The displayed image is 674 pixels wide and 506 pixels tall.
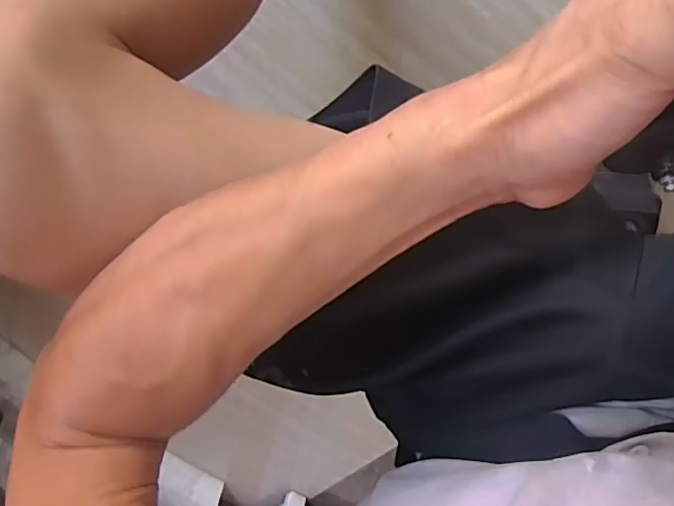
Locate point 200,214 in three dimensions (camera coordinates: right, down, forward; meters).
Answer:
(-0.052, -0.013, 0.225)

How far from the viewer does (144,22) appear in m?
0.294

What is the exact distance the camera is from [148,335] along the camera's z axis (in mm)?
227

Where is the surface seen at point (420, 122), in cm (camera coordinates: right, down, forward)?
(2.5, -4.0, 18.6)

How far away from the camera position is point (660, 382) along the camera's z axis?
318 millimetres

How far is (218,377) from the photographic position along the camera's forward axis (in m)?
0.241

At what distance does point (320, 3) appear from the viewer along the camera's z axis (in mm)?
602

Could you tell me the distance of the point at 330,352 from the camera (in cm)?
36.3

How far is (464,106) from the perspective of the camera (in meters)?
0.180

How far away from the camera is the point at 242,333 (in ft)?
0.751

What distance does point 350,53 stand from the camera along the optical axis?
25.03 inches

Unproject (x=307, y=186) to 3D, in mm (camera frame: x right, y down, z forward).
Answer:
(-10, -22, 206)
